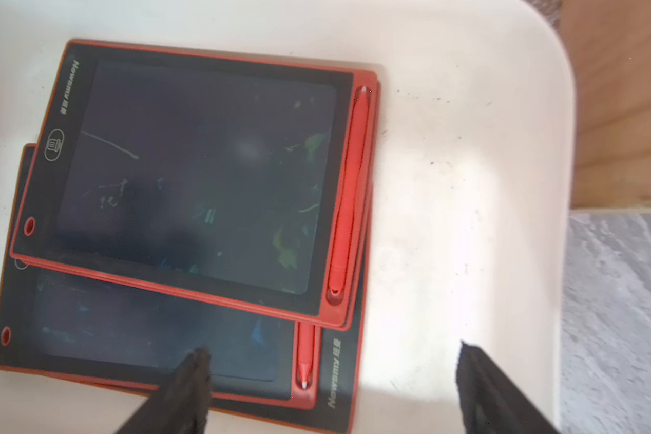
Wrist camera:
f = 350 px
alignment offset from the tool axis to the stylus at (356, 133): 14 mm to the right; 12 mm up
end effector to the stylus at (356, 133) axial: 140 mm
end effector tip to the writing tablet at (199, 182) distance: 164 mm
